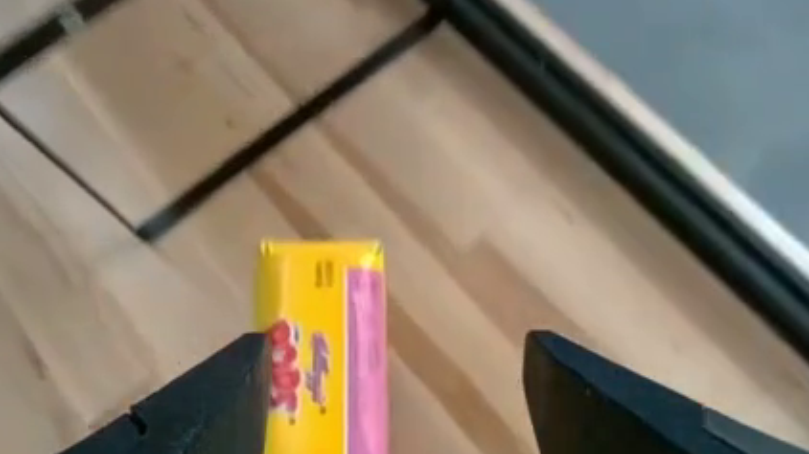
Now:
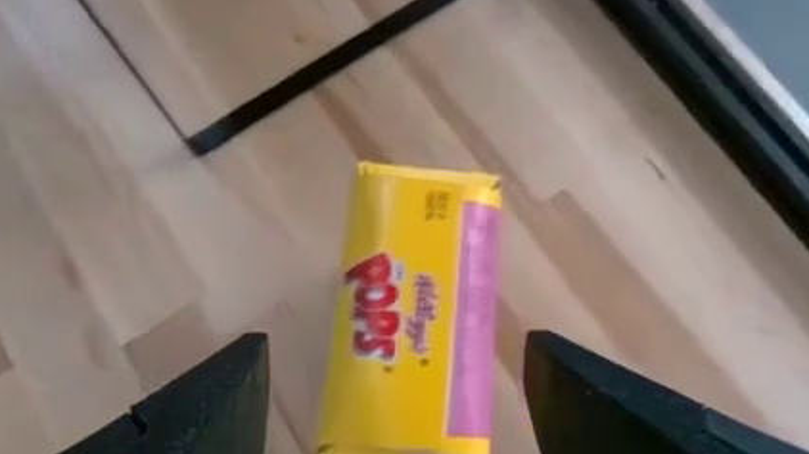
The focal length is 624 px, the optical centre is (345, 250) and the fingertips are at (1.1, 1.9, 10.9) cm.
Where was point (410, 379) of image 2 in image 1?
[311, 427]
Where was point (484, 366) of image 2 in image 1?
[377, 408]
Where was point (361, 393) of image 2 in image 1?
[271, 443]
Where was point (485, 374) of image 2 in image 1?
[379, 415]
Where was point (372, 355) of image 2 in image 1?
[279, 408]
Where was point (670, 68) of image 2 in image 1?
[562, 118]
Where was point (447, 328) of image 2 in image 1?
[341, 379]
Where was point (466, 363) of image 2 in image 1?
[361, 407]
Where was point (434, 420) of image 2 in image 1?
out of view
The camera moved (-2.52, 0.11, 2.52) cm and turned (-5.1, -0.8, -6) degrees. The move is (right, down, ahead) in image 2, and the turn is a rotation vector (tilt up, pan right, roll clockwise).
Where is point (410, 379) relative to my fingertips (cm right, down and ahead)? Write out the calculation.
In image 1: (311, 427)
Lens distortion: small
With the camera's turn undone = (311, 427) rotated by (5.1, 0.8, 6) degrees = (305, 364)
Parallax in x = 305 − 410 = -105 px
Pixels from centre = 305 − 345 = -40 px
Depth = (focal length × move right − pixels from centre × move ahead) / parallax = (624 × (-2.52) − (-40) × 2.52) / (-105) = (-1572.48 − (-100.8)) / (-105) = -1471.68 / (-105) = 14.0 cm
Right of the camera = (x − centre x) × depth / focal length = (410 − 345) × 14.0 / 624 = 1.5 cm
Down from the camera = (y − centre y) × depth / focal length = (379 − 250) × 14.0 / 624 = 2.9 cm
Offset = (right, down, depth) − fingertips = (1.5, 2.9, 14.0) − (1.1, 1.9, 10.9) = (0.4, 1.0, 3.1) cm
Between the fingers? no
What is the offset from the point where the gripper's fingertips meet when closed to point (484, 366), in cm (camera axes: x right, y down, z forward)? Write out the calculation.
In image 1: (377, 408)
Lens distortion: small
With the camera's turn undone = (377, 408) rotated by (5.1, 0.8, 6) degrees = (372, 353)
Parallax in x = 372 − 484 = -112 px
Pixels from centre = 372 − 345 = 27 px
Depth = (focal length × move right − pixels from centre × move ahead) / parallax = (624 × (-2.52) − 27 × 2.52) / (-112) = (-1572.48 − 68.04) / (-112) = -1640.52 / (-112) = 14.6 cm
Right of the camera = (x − centre x) × depth / focal length = (484 − 345) × 14.6 / 624 = 3.3 cm
Down from the camera = (y − centre y) × depth / focal length = (366 − 250) × 14.6 / 624 = 2.7 cm
Offset = (right, down, depth) − fingertips = (3.3, 2.7, 14.6) − (1.1, 1.9, 10.9) = (2.2, 0.8, 3.7) cm
Between the fingers? no
